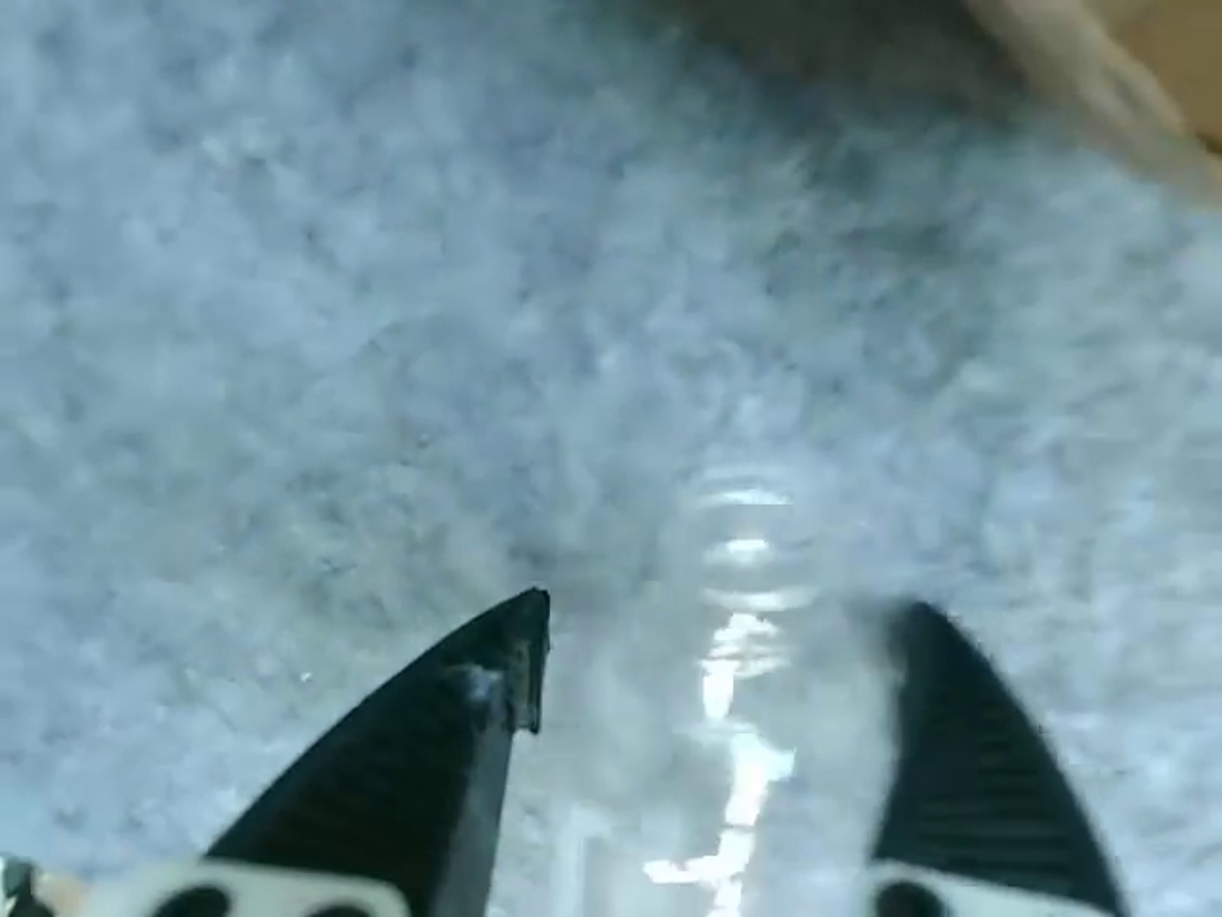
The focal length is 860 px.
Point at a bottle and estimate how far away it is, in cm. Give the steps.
Position in the image: (694, 696)
Opposite edges: (585, 681), (810, 716)
Apparent size = √((810 − 585)² + (716 − 681)²) = 228 px
Actual size ≈ 3.4 cm
Depth = focal length × actual size ÷ apparent size = 860 × 3.4 ÷ 228 = 12.8 cm
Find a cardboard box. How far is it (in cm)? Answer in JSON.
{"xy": [1135, 65], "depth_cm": 8.4}
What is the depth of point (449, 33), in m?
0.090
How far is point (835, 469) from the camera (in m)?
0.108
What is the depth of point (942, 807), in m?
0.084
